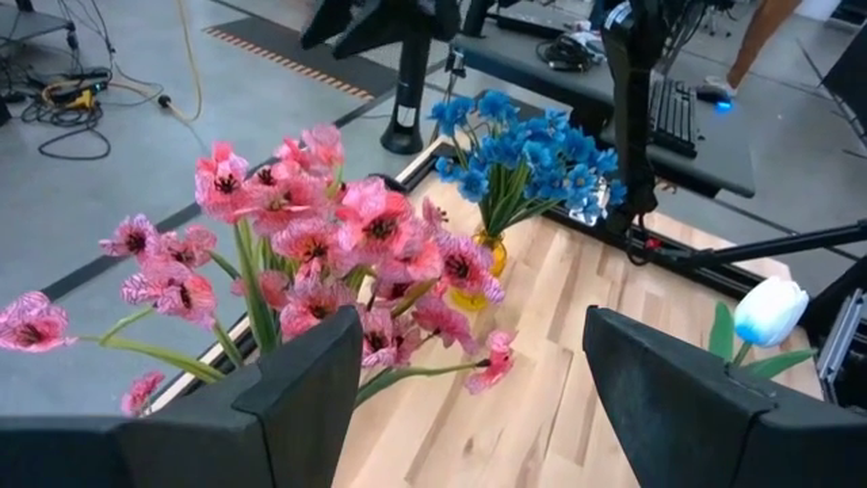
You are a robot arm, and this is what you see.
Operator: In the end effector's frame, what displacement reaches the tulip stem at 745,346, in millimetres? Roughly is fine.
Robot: I'd say 203 millimetres to the right, 111 millimetres down and 164 millimetres forward.
